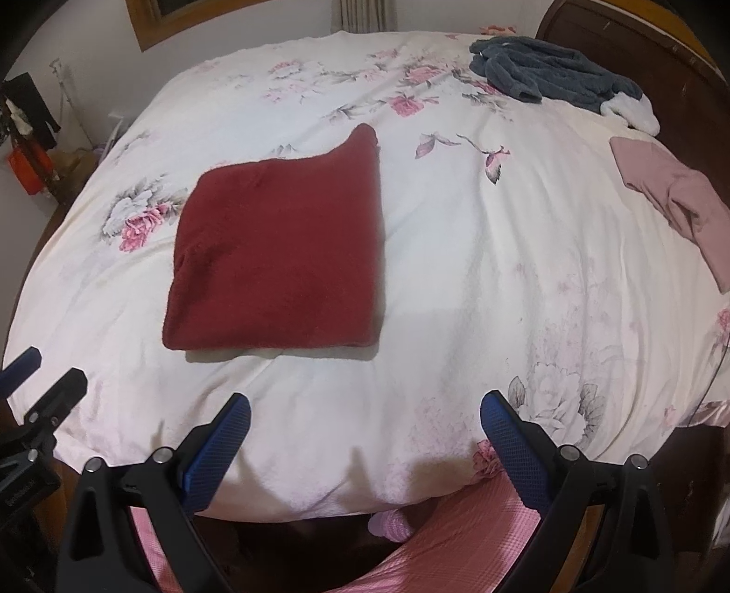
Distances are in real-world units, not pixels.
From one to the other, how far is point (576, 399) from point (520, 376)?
8.1 cm

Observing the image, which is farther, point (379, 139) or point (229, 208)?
point (379, 139)

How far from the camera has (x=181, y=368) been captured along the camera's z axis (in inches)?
11.09

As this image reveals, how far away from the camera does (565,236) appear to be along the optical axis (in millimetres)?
333

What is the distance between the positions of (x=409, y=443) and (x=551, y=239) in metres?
0.322

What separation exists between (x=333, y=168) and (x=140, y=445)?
0.441 metres

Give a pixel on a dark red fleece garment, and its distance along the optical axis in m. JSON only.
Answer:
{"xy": [281, 260], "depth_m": 0.287}

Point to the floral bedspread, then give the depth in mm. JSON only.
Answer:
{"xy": [505, 274], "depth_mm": 313}

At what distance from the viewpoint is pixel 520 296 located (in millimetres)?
299

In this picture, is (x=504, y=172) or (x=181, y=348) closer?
(x=181, y=348)

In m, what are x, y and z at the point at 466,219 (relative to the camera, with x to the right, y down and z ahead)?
(0.132, -0.102, 0.348)

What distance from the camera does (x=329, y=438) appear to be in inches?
9.91

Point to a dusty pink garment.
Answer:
(683, 204)

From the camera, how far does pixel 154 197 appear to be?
1.435 feet

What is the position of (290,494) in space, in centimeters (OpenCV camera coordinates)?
(-7.6, 20.0, 23.3)

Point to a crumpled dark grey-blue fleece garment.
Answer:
(552, 73)

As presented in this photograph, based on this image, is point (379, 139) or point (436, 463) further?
point (379, 139)

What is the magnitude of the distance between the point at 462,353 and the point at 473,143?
38.1 cm

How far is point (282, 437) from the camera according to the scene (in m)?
0.252

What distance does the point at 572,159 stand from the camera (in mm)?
420

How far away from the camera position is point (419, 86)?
22.39 inches
